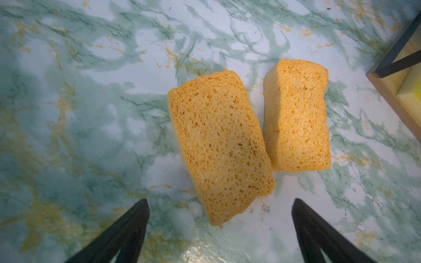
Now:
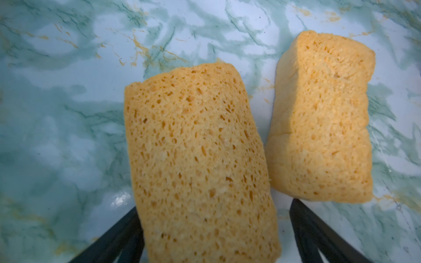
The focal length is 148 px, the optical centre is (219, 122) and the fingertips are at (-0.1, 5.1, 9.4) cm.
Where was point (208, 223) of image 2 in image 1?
[230, 171]
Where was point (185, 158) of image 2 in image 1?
[211, 134]
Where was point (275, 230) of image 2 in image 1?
[270, 171]
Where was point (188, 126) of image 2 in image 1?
[211, 114]
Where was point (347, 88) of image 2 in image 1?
[311, 96]
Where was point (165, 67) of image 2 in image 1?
[190, 69]
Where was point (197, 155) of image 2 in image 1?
[218, 132]
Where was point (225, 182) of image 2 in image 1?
[238, 146]
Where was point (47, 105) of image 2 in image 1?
[108, 97]
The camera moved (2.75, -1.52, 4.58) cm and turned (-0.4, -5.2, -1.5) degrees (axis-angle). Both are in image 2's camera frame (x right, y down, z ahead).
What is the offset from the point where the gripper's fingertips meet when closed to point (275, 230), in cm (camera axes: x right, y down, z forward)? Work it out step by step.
In image 1: (270, 171)
Lens distortion: small
With the camera's turn undone = (270, 171) rotated by (0.4, 5.2, 1.5) degrees = (284, 173)
Shift in y = 173 - 230 = -57 px
Pixels from centre = 173 - 122 = 51 px
Depth = (focal length * move down - pixels from centre * move ahead) / shift = (148 * (-1.52) - 51 * 4.58) / (-57) = (-224.96 - 233.58) / (-57) = -458.54 / (-57) = 8.0 cm
Right of the camera: about 3.0 cm
Down from the camera: about 5.5 cm
From the fingertips = (right, down, depth) - fingertips = (3.0, 5.5, 8.0) - (-0.1, 5.1, 9.4) = (3.1, 0.4, -1.4) cm
Would closing now pinch that exact spot? maybe
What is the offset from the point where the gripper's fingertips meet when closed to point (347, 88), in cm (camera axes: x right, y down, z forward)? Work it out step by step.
In image 1: (311, 96)
Lens distortion: small, but non-square pixels can throw off triangulation
Depth by eye: about 10.0 cm
Right of the camera: about 8.6 cm
Down from the camera: about -2.1 cm
From the fingertips = (right, down, depth) - fingertips = (8.6, -2.1, 10.0) - (-0.1, 5.1, 9.4) = (8.7, -7.2, 0.6) cm
Would closing now pinch that exact spot? no
